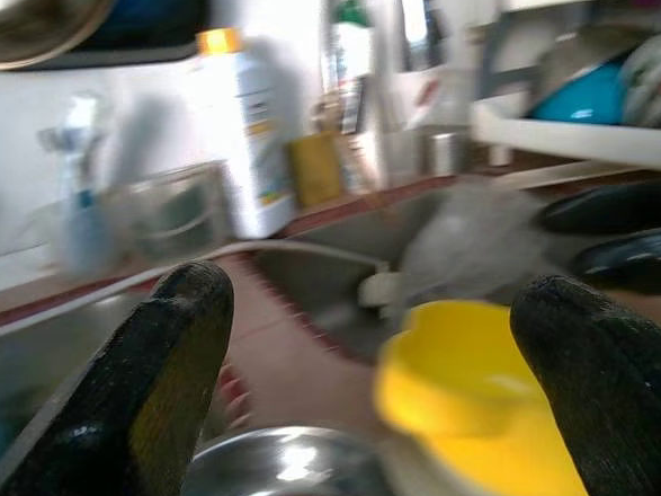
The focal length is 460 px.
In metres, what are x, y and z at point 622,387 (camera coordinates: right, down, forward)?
(0.044, 0.021, 0.066)

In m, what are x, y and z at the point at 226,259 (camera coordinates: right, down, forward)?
(-0.114, 0.013, 0.499)

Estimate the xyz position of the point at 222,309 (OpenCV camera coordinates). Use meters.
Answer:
(-0.022, 0.013, 0.094)

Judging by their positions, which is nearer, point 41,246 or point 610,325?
point 610,325

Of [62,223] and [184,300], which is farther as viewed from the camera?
[62,223]

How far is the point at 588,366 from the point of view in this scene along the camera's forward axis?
0.075 metres

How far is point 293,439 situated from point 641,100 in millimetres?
615

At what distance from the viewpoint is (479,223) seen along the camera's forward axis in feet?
1.993

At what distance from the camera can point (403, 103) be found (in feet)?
2.320

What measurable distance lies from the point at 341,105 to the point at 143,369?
0.578 meters

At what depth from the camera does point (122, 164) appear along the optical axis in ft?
1.740

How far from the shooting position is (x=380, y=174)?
2.099 feet

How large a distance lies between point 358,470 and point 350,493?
0.010 m

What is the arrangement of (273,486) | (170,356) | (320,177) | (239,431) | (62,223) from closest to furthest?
(170,356) < (273,486) < (239,431) < (62,223) < (320,177)

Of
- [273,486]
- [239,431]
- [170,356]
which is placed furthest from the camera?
[239,431]

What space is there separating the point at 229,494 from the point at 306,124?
1.694ft

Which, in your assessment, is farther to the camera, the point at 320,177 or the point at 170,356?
the point at 320,177

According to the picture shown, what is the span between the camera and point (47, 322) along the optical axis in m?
0.451

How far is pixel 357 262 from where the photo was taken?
625 millimetres

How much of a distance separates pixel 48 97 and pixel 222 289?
19.55 inches

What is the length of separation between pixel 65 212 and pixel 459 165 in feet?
1.736

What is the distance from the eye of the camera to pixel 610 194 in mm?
256

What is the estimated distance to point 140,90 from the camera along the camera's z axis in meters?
0.519
